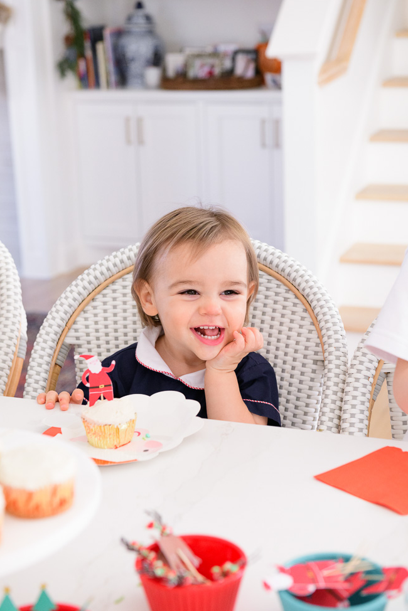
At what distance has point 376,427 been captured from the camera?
8.10 feet

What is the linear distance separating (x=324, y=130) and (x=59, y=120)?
2.18 metres

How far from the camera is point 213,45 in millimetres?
4537

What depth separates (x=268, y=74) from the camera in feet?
13.5

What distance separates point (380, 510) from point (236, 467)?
0.62 feet

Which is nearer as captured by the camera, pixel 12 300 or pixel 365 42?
pixel 12 300

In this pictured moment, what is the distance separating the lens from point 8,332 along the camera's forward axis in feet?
4.56

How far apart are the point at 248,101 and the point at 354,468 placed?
345cm

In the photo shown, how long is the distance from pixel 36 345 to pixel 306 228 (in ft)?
5.02

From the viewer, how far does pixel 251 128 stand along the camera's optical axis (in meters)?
4.15

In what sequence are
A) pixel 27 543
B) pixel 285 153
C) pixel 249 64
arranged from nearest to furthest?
pixel 27 543 < pixel 285 153 < pixel 249 64

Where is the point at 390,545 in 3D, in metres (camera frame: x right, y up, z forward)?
(0.19, -0.25, 0.76)

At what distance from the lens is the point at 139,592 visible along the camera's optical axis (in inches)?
27.4

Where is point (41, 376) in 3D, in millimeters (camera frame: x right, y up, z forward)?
(-306, -133, 1395)

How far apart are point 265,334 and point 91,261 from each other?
3.47 m

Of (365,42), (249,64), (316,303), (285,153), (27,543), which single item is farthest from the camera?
(249,64)

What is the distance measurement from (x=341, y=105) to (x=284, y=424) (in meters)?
1.93

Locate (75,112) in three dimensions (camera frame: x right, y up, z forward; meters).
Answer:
(-0.78, 1.16, 4.48)

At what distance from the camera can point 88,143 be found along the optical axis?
178 inches

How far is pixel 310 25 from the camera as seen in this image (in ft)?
8.45

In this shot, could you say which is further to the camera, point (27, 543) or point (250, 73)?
point (250, 73)

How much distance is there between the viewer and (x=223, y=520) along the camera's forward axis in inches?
32.0

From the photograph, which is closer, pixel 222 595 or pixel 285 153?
pixel 222 595
